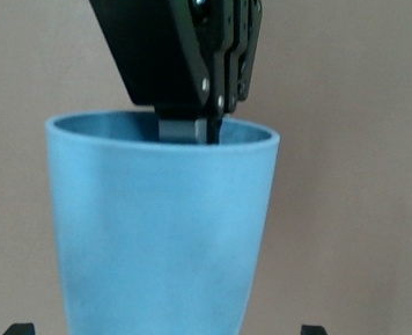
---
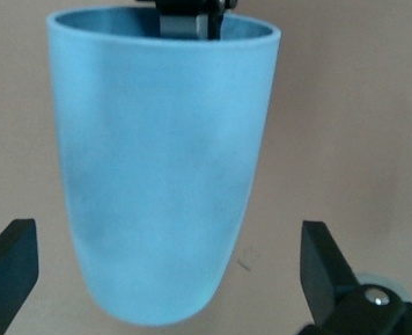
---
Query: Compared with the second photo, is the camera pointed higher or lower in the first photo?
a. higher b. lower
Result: a
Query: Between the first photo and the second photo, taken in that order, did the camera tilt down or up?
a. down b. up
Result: a
